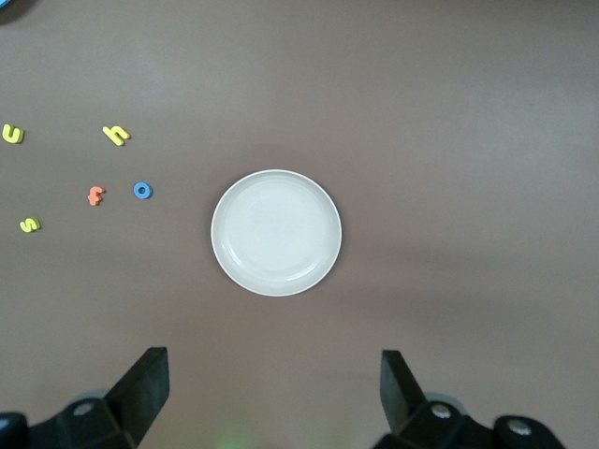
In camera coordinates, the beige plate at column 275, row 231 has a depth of 56.9 cm.
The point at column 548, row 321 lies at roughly 60.4 cm from the camera.
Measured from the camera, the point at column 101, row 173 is 55.9 cm away.
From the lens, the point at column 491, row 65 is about 52.2 cm away.
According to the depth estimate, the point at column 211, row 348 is 62.2 cm from the camera.
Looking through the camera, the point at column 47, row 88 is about 53.3 cm away.
